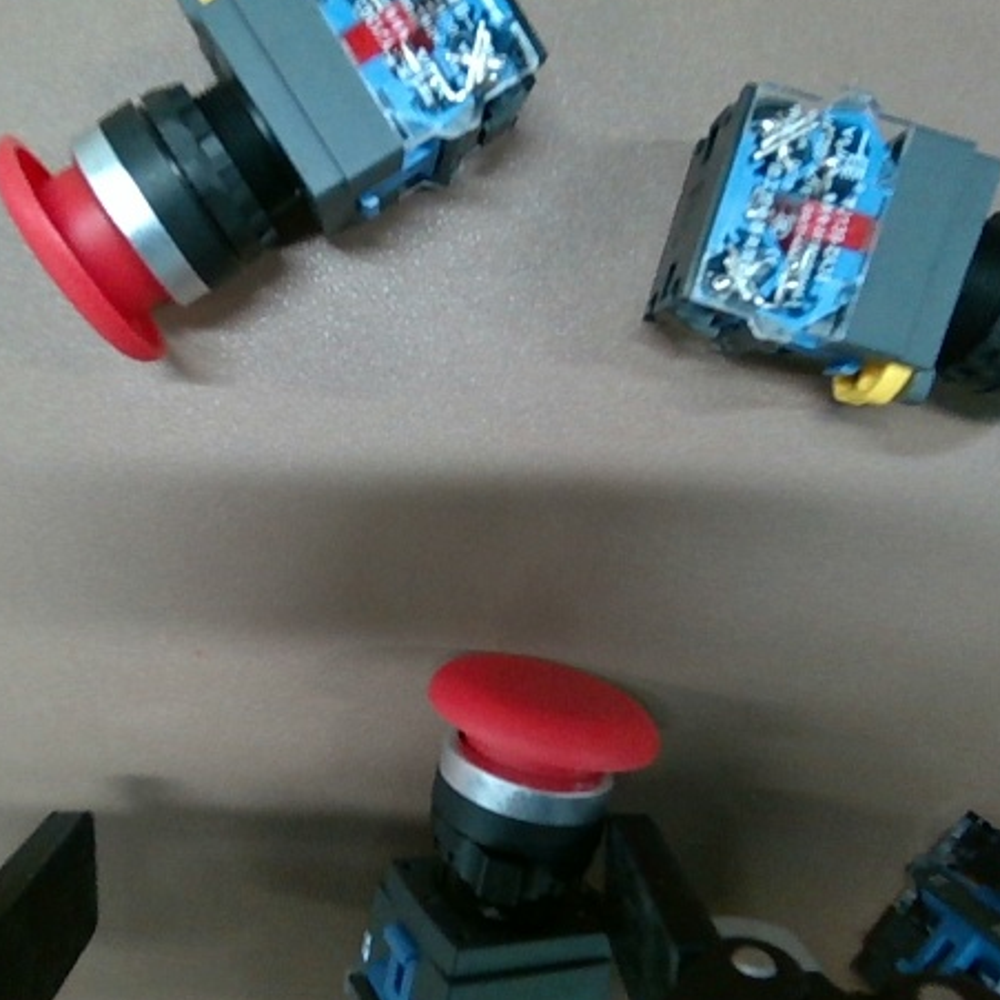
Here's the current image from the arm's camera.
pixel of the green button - not visible
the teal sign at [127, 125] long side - can't see any teal sign
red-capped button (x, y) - [544, 721]
